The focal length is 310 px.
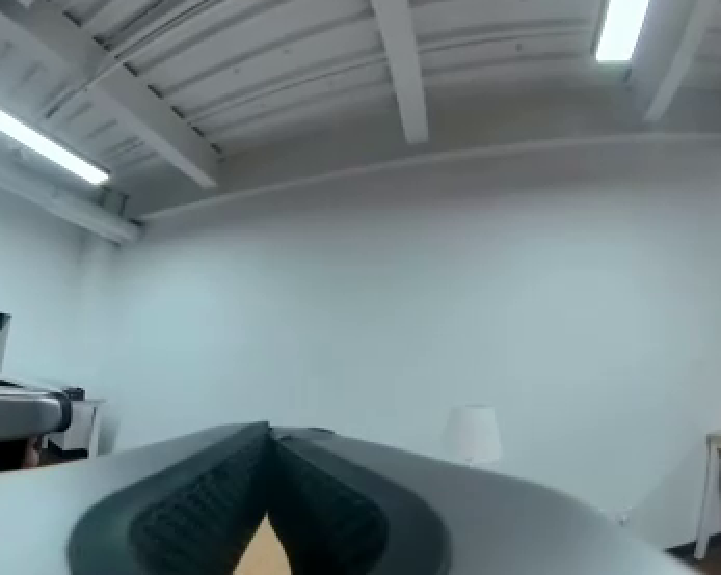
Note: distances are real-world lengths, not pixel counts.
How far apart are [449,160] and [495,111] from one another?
1.162ft

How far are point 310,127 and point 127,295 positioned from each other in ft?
6.383

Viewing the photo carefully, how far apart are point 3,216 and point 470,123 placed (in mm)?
3359

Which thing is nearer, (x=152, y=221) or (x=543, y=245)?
(x=543, y=245)

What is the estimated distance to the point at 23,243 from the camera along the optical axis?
5.248ft

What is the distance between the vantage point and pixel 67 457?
1652 millimetres

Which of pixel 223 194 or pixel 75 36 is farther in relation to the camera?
pixel 223 194

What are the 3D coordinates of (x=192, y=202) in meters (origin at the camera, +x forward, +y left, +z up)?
(2.013, 1.199, 0.630)

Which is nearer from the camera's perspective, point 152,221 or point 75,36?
point 75,36

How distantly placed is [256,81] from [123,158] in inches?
53.90

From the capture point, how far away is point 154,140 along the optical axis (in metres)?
1.431

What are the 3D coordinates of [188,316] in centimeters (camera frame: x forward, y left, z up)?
(190.0, 114.4, -21.1)

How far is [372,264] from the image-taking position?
5.537 ft

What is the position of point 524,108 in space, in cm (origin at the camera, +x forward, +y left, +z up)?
(148.9, -88.6, 87.8)

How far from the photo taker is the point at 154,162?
1980mm

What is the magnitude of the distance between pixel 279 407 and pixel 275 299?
0.613m

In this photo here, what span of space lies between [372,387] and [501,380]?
59.2 centimetres

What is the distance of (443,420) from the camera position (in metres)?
1.451

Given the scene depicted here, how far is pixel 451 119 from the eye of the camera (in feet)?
5.226

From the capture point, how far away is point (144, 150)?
1824mm

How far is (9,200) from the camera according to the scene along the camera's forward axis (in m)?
1.450
